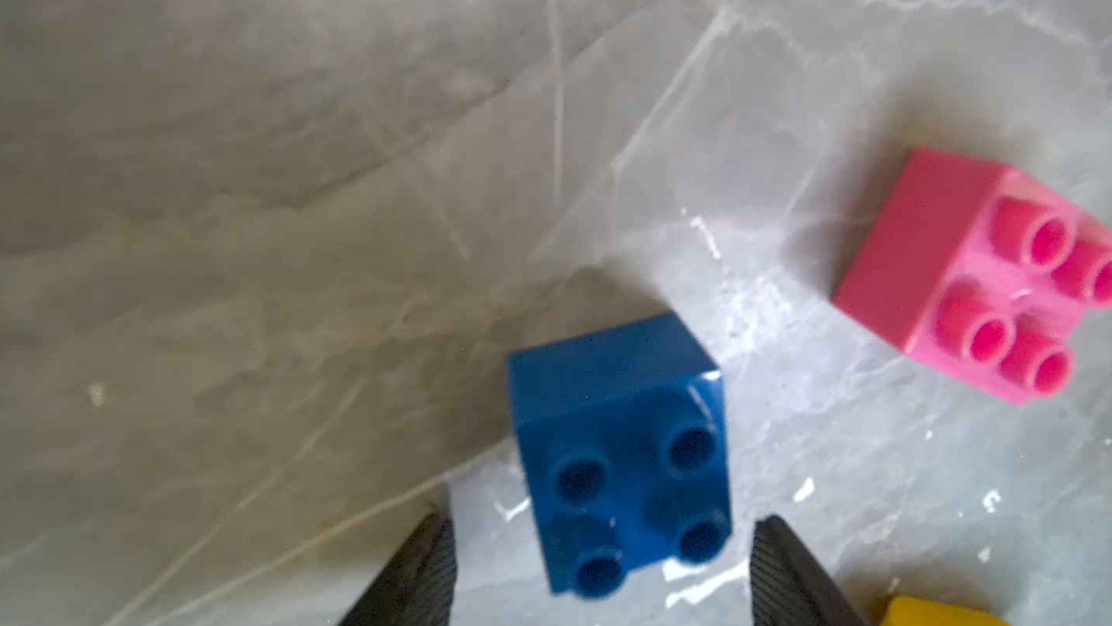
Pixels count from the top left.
In the horizontal range covered by the pink brick at pixel (982, 269) and the blue lego brick at pixel (619, 395), is the blue lego brick at pixel (619, 395) at the left or right end?
left
Packing a shelf left to right in the order shown in the photo, does the blue lego brick at pixel (619, 395) go in after or before the pink brick at pixel (982, 269)?
before
Using top-left origin pixel coordinates, which of the blue lego brick at pixel (619, 395) or the pink brick at pixel (982, 269) has the minimum vertical coordinate?
the pink brick
